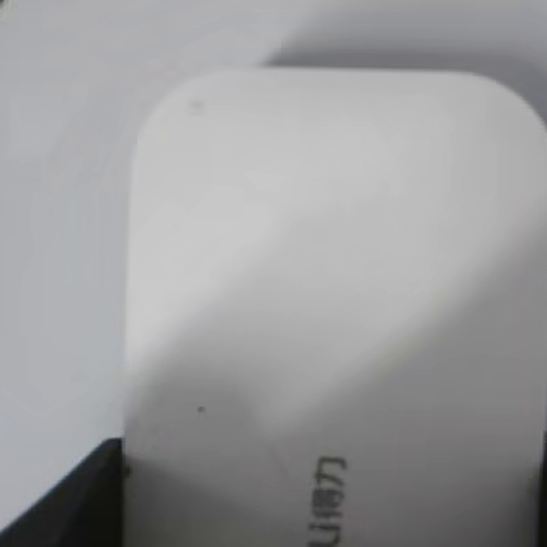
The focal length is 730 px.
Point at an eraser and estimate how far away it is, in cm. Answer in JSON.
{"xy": [338, 342], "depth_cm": 10.1}
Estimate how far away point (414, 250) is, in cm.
10.1
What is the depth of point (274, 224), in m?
0.101
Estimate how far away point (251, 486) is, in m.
0.102
